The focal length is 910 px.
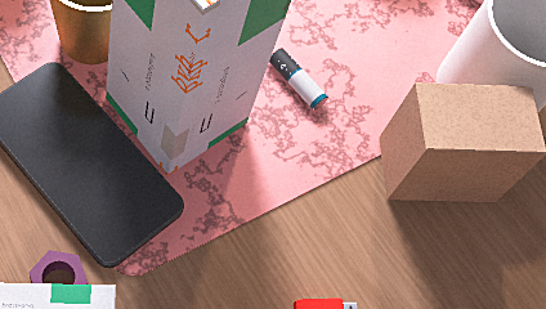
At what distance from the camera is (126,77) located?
0.574 metres

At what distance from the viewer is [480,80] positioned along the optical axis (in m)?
0.631

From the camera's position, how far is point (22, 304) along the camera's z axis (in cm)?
48.9

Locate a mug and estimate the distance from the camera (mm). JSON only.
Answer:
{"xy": [538, 34], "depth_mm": 671}

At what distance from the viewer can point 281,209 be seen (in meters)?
0.623

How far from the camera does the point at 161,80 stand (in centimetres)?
53.0

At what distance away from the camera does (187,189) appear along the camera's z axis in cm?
61.4

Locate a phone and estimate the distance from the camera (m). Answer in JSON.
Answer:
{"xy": [81, 164], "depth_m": 0.598}

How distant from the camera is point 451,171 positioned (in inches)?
23.68

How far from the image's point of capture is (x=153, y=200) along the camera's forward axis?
59.7 centimetres
